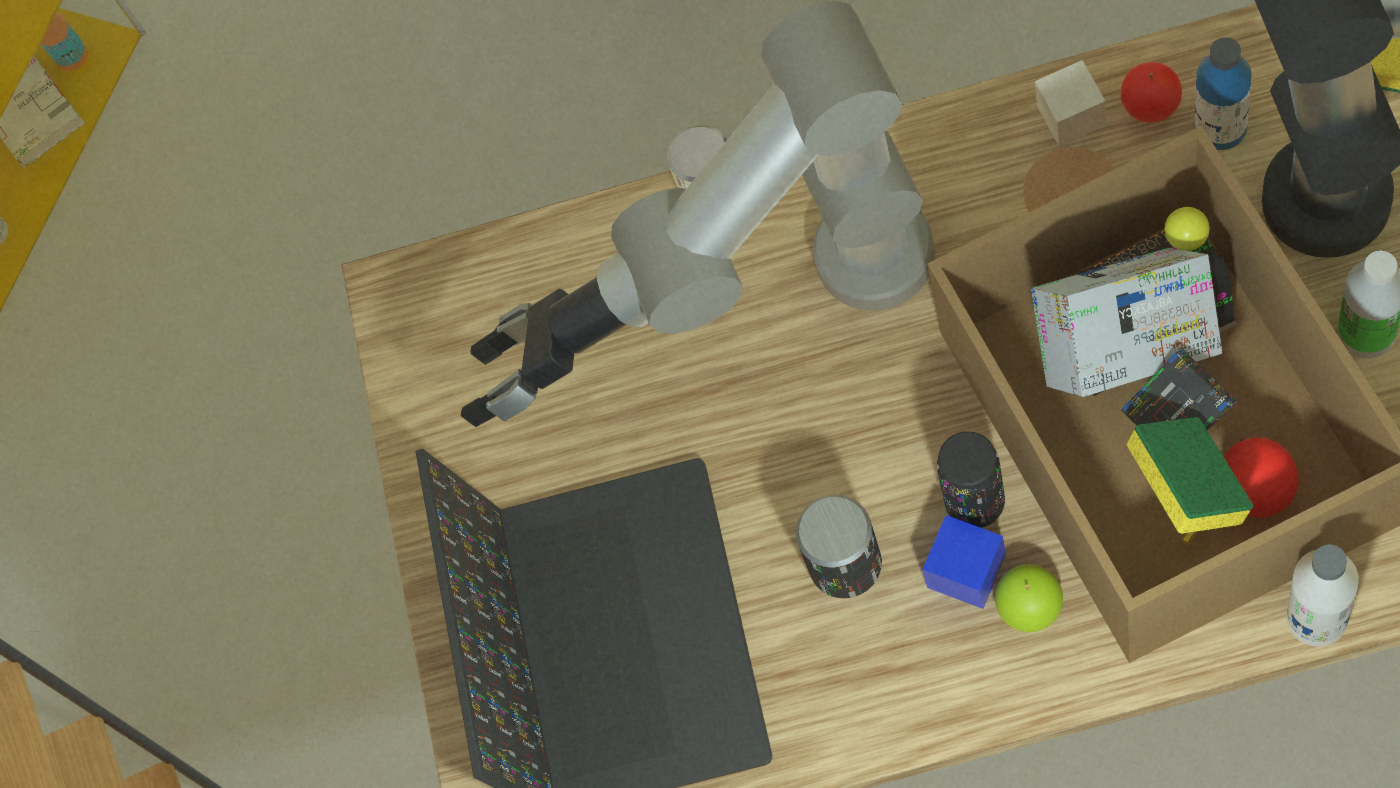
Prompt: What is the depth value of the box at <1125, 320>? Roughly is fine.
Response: 2.4 meters

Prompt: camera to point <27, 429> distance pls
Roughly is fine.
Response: 3.7 meters

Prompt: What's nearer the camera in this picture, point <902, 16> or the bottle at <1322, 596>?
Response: the bottle at <1322, 596>

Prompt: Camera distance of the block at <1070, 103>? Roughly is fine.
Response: 2.6 meters

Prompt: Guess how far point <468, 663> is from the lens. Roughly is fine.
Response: 2.3 meters

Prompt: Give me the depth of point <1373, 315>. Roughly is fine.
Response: 2.4 meters

